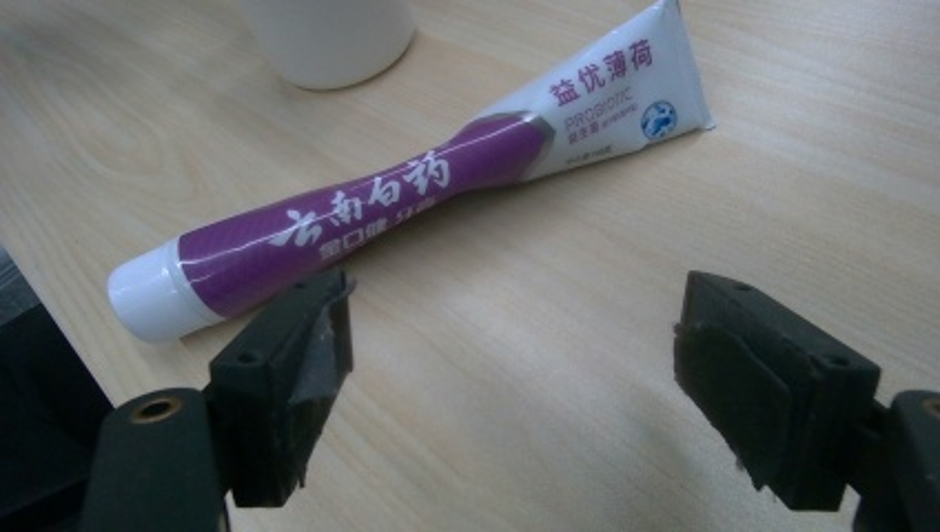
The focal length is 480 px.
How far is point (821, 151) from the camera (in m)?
0.16
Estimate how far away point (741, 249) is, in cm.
14.2
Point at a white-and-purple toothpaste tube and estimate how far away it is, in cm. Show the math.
Position in the image: (617, 98)
Opposite edges: (110, 292), (693, 60)
Size in pixels = sqrt((693 - 110)^2 + (292 - 60)^2) = 627 px
True size ≈ 18.9 cm
Depth = focal length * true size / size in pixels = 480 * 18.9 / 627 = 14.5 cm
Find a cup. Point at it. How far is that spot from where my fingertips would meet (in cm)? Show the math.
Where the fingertips would meet: at (507, 293), depth ≈ 11.2 cm
Cup: at (331, 41), depth ≈ 19.1 cm
Ahead = object depth - fingertip depth = 19.1 - 11.2 = 7.9 cm
Right of the fingertips ≈ -6.4 cm
Down from the fingertips ≈ -9.6 cm
Straight-line distance = sqrt(ahead^2 + right^2 + down^2) = sqrt(7.9^2 + (-6.4)^2 + (-9.6)^2) = 14.0 cm
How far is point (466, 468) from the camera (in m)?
0.12
